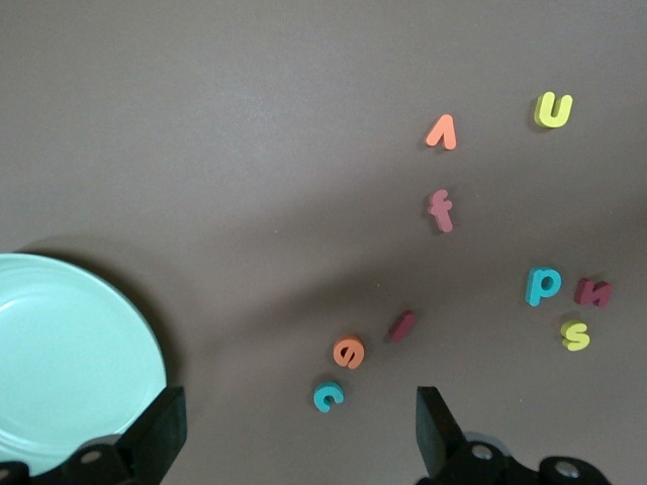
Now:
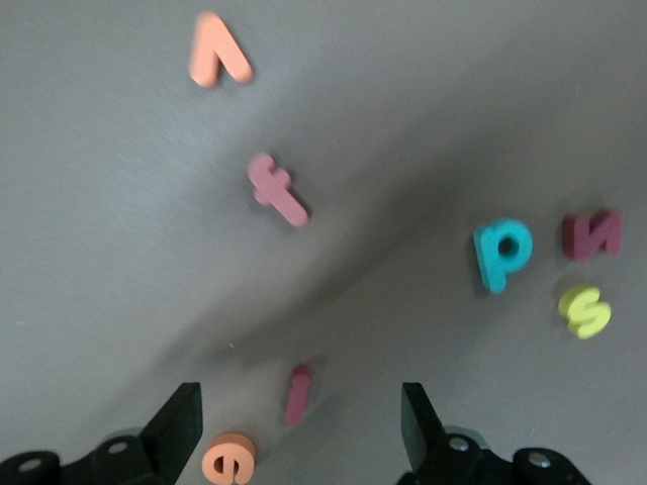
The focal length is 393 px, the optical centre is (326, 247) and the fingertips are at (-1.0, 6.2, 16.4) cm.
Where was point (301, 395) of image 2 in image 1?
[406, 327]
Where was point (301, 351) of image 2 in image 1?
[413, 301]
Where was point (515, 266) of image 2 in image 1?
[547, 294]
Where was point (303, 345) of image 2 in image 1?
[416, 299]
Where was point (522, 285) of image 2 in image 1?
[546, 307]
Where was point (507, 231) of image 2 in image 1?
[549, 275]
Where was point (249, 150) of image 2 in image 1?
[435, 184]
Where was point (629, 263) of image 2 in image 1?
[608, 317]
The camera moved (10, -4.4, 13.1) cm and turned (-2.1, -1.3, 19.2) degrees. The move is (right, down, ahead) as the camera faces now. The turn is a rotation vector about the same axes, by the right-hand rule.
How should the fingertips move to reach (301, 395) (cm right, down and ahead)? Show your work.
Same point in image 1: (406, 327)
Lens distortion: small
Without the rotation = (406, 327) rotated by (2.1, 1.3, -19.2) degrees = (434, 281)
Parallax in x = 434 - 301 = 133 px
Pixels from centre = 434 - 326 = 108 px
Depth = (focal length × move right - pixels from centre × move ahead) / parallax = (393 × 10 - 108 × 13.1) / 133 = (3930 - 1414.8) / 133 = 2515.2 / 133 = 18.9 cm
Right of the camera = (x - centre x) × depth / focal length = (301 - 326) × 18.9 / 393 = -1.2 cm
Down from the camera = (y - centre y) × depth / focal length = (395 - 247) × 18.9 / 393 = 7.1 cm
From the fingertips = (right, down, depth) - fingertips = (-1.2, 7.1, 18.9) - (-1.0, 6.2, 16.4) = (-0.2, 0.9, 2.5) cm
Would closing now pinch that exact spot? no
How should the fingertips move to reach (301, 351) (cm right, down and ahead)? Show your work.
Same point in image 1: (413, 301)
Lens distortion: small
Without the rotation = (413, 301) rotated by (2.1, 1.3, -19.2) degrees = (433, 254)
Parallax in x = 433 - 301 = 132 px
Pixels from centre = 433 - 326 = 107 px
Depth = (focal length × move right - pixels from centre × move ahead) / parallax = (393 × 10 - 107 × 13.1) / 132 = (3930 - 1401.7) / 132 = 2528.3 / 132 = 19.2 cm
Right of the camera = (x - centre x) × depth / focal length = (301 - 326) × 19.2 / 393 = -1.2 cm
Down from the camera = (y - centre y) × depth / focal length = (351 - 247) × 19.2 / 393 = 5.1 cm
From the fingertips = (right, down, depth) - fingertips = (-1.2, 5.1, 19.2) - (-1.0, 6.2, 16.4) = (-0.2, -1.1, 2.8) cm
Would closing now pinch that exact spot? no
